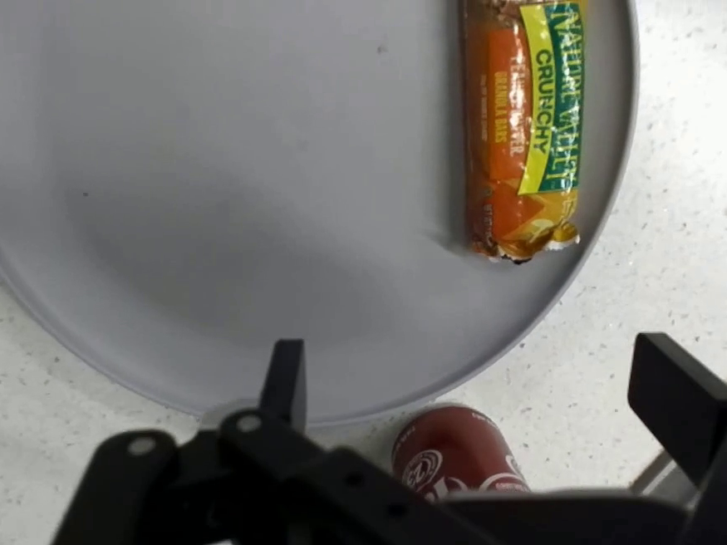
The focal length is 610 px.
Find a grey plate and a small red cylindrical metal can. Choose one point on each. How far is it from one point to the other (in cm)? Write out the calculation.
Grey plate: at (199, 148), depth: about 24.4 cm
Small red cylindrical metal can: at (454, 458), depth: about 25.6 cm
Gap across the image: about 16.5 cm
Depth gap = 25.6 - 24.4 = 1.2 cm
Total distance = sqrt(gap across the image^2 + depth gap^2) = sqrt(16.5^2 + 1.2^2) = 16.5 cm
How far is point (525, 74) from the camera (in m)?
0.219
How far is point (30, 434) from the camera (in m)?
0.286
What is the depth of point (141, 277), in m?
0.261
